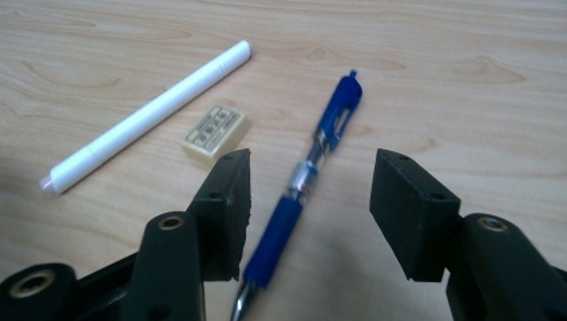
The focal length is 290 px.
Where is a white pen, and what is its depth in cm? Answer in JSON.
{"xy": [74, 169], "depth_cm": 15.2}
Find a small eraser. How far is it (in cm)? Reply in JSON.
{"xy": [213, 138], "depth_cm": 15.1}
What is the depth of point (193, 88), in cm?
18.1
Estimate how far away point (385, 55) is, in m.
0.194
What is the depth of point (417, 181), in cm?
7.8
